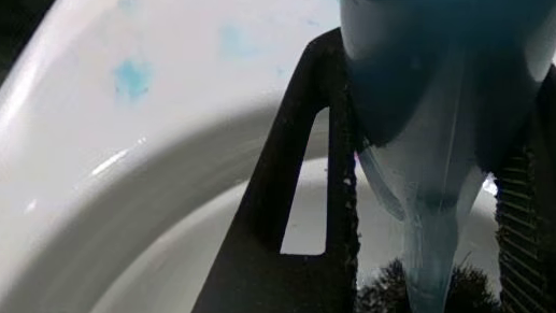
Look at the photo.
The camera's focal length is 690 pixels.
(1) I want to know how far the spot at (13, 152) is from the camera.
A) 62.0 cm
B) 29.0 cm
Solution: B)
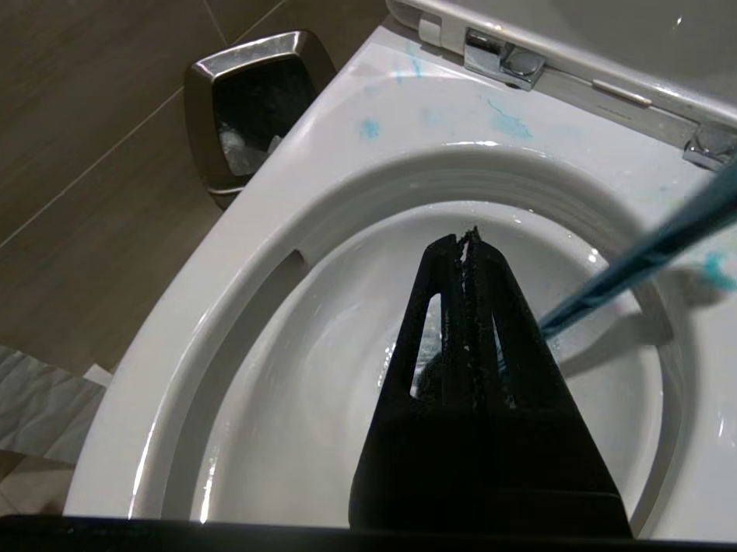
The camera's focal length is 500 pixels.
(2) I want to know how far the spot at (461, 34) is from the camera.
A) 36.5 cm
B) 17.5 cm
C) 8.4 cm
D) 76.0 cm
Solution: A)
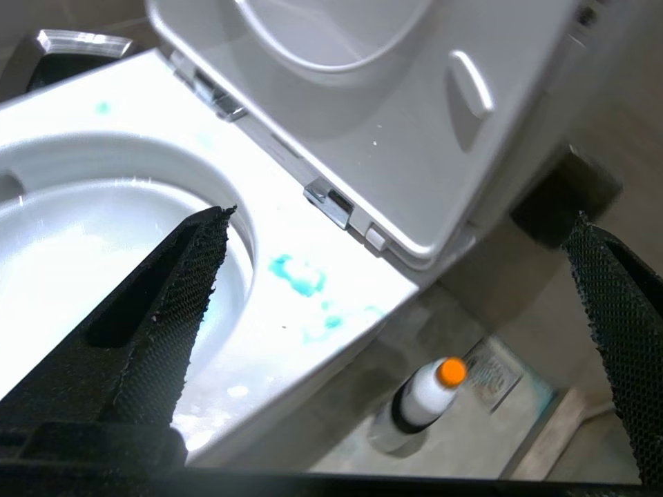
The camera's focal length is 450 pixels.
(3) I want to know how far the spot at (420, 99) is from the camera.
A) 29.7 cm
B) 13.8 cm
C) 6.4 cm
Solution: A)
